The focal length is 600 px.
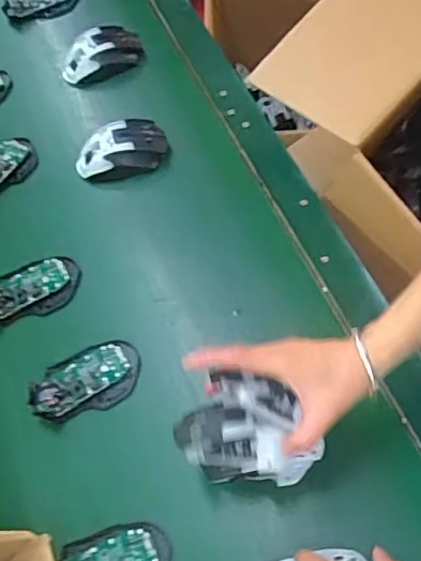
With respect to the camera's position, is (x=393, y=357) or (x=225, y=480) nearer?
(x=393, y=357)

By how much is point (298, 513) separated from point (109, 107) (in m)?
0.586

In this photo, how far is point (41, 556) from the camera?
442 millimetres

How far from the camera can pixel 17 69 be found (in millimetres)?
946

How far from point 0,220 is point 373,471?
1.716ft

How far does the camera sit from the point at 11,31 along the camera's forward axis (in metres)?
1.000

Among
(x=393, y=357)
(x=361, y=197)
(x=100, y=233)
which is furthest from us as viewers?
(x=100, y=233)

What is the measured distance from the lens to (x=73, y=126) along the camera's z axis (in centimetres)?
86.1

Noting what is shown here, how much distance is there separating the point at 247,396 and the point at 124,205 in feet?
1.249

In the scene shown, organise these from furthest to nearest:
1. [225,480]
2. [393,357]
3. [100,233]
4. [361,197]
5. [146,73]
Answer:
[146,73] > [100,233] > [361,197] > [225,480] > [393,357]

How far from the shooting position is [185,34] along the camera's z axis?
0.923m

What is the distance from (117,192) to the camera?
779 millimetres

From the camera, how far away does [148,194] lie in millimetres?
780

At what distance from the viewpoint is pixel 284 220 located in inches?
27.72

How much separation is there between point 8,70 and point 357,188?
0.561 metres

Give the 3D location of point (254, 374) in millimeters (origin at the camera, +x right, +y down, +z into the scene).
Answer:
(36, 75, 475)

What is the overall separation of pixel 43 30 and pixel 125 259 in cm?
46.9

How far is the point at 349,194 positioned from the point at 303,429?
12.75 inches

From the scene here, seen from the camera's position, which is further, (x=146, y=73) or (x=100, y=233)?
(x=146, y=73)

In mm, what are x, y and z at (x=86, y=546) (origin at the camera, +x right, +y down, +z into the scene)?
(-113, 244, 546)

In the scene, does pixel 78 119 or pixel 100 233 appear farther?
pixel 78 119

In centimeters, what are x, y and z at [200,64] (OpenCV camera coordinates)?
(-0.8, -28.8, 86.0)

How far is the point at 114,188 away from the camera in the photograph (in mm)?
780
